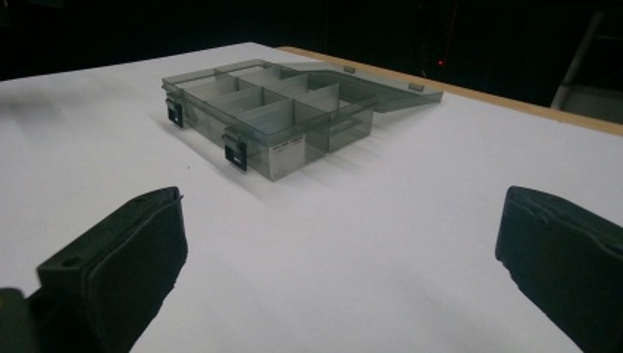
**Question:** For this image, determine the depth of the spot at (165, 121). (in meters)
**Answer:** Roughly 0.355 m from the viewpoint.

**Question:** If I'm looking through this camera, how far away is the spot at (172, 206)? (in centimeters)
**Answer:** I'd estimate 7.9 cm.

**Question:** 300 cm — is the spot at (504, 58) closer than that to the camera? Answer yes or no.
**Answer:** Yes

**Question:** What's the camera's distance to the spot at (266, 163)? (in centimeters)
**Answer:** The spot at (266, 163) sits about 24.6 cm away.

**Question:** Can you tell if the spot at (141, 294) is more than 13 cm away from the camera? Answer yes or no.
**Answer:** No

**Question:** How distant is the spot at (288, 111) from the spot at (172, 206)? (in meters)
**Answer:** Approximately 0.227 m.

